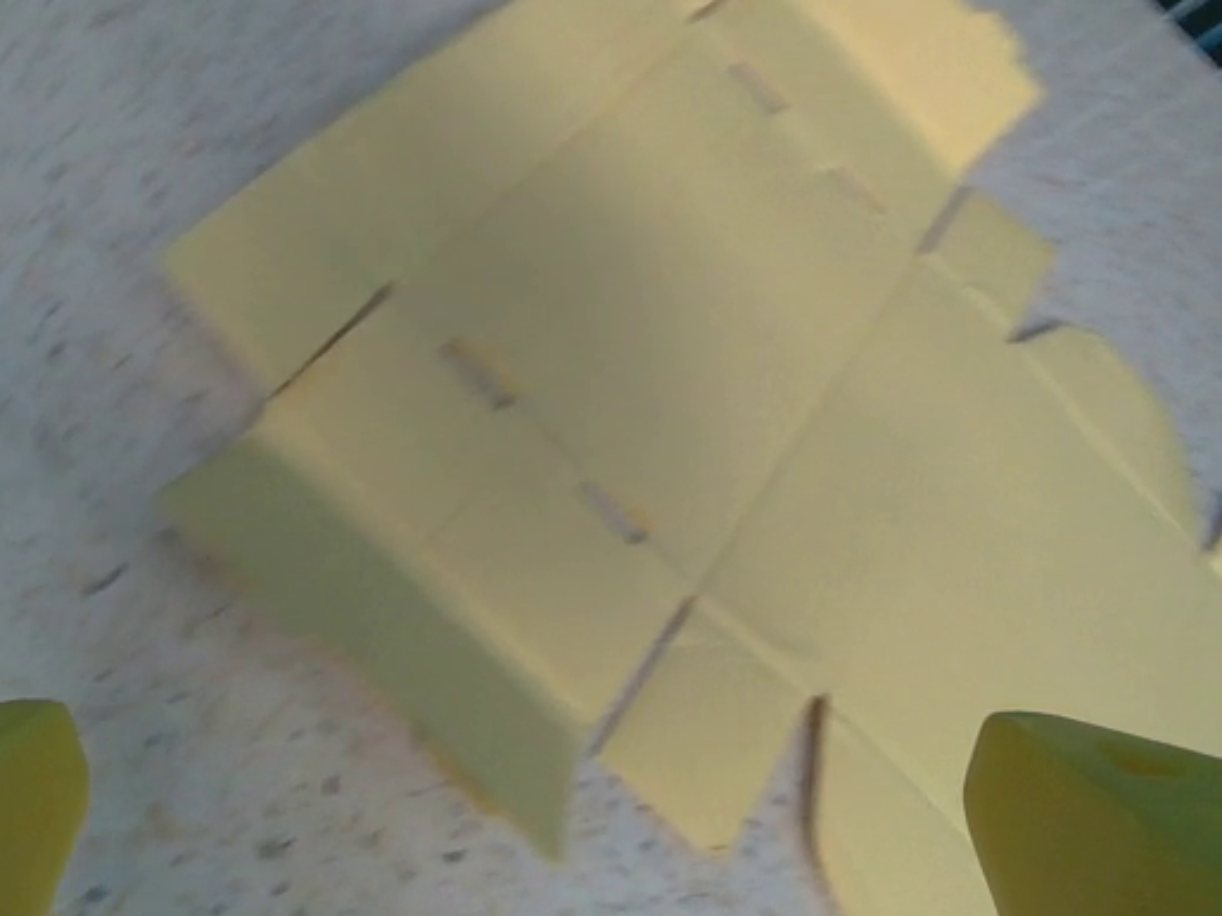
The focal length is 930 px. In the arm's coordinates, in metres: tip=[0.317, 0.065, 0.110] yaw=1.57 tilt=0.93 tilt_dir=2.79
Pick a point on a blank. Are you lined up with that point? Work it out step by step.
Blank: at (701, 395)
Spot straight below the gripper: (310, 767)
Offset right in the picture ≈ 0.093 m
Offset up in the picture ≈ 0.092 m
Picture right, in the arm's axes = (cos(yaw), sin(yaw)) = (cos(1.57), sin(1.57)) = (0.001, 1.000)
Picture up, in the arm's axes = (-sin(yaw), cos(yaw)) = (-1.000, 0.001)
Move = offset right * picture right + offset up * picture up = 0.093 * (0.001, 1.000) + 0.092 * (-1.000, 0.001) = (-0.092, 0.093) m
Target = tip + move = (0.317, 0.065) + (-0.092, 0.093) = (0.225, 0.158) m
Distance to move = sqrt((-0.092)^2 + 0.093^2) = 0.131 m
Lined up (within 0.02 m)? 0.131 >= 0.02, so no
